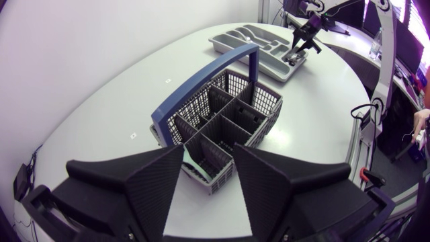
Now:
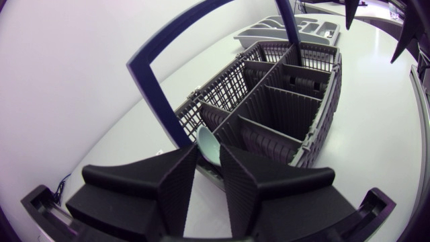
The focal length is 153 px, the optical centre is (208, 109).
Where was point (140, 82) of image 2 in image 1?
[160, 130]
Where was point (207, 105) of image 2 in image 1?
[181, 117]
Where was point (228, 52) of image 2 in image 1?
[200, 50]
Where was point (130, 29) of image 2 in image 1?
[116, 9]
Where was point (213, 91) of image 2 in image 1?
[185, 105]
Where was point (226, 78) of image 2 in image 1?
[196, 97]
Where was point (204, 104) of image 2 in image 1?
[178, 116]
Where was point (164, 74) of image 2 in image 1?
[137, 56]
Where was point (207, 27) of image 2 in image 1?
[187, 18]
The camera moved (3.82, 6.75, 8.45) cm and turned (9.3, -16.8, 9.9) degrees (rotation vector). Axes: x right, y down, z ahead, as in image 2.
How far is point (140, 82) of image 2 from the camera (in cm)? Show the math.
Same point in image 1: (160, 130)
Lens distortion: too large to triangulate
Depth: about 7.5 cm
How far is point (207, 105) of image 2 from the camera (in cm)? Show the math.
Same point in image 1: (181, 117)
Lens distortion: small
Without the rotation = (181, 117) rotated by (-9.3, 16.8, -9.9) degrees = (230, 143)
Shift in y = 143 - 105 = 38 px
Pixels from centre = 143 - 109 = 34 px
Depth = (focal length * move down - pixels from centre * move ahead) / shift = (153 * 6.75 - 34 * 8.45) / 38 = (1032.75 - 287.3) / 38 = 745.45 / 38 = 19.6 cm
